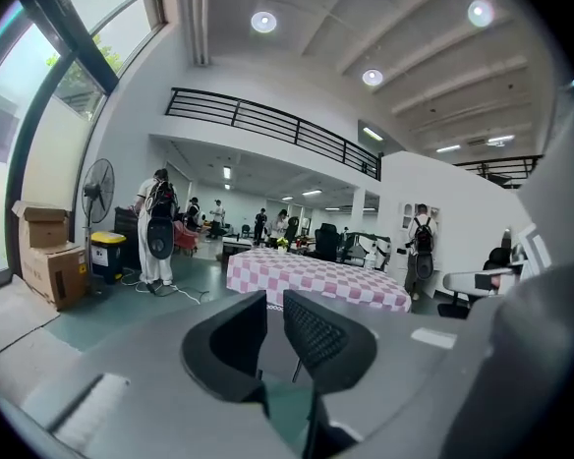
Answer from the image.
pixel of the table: x=315, y=275
